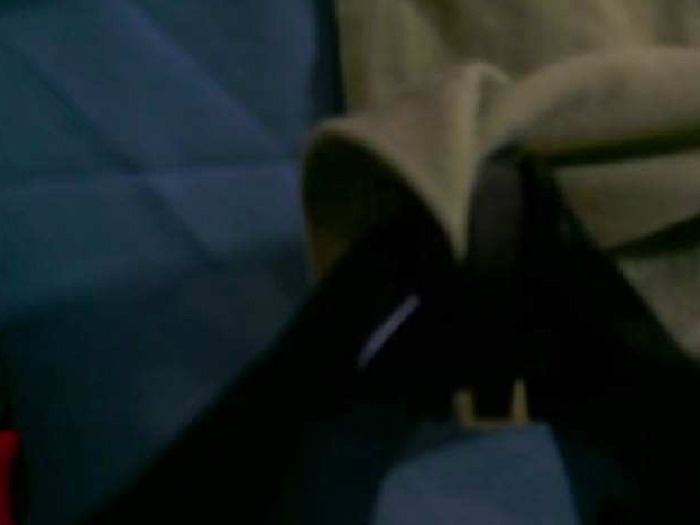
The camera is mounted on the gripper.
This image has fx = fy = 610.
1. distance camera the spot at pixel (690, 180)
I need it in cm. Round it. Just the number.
14
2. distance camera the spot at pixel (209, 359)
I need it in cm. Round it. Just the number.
17
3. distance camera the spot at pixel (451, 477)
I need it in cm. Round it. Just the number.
16
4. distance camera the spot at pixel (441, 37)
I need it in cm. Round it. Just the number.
16
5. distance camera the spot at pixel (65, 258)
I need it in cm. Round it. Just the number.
17
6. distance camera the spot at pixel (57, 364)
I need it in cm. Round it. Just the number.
17
